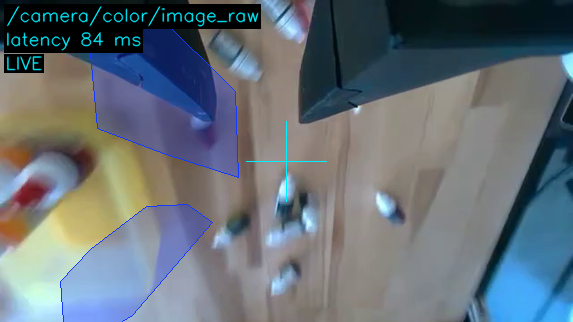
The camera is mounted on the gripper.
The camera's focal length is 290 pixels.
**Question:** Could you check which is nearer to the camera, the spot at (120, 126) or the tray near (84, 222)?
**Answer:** The spot at (120, 126) is closer.

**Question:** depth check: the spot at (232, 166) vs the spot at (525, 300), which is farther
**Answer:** It's the spot at (525, 300).

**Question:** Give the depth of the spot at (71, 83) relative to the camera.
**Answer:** Depth: 24.7 centimeters.

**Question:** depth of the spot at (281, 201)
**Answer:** 30.8 centimeters from the camera.

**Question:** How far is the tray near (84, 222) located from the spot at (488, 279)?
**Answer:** I'd say 54.6 centimeters.

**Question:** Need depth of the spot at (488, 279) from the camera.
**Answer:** I'd say 42.5 centimeters.

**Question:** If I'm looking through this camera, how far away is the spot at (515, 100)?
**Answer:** About 29.2 centimeters.

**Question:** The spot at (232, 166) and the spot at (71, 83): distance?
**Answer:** It comes to 16.0 centimeters.

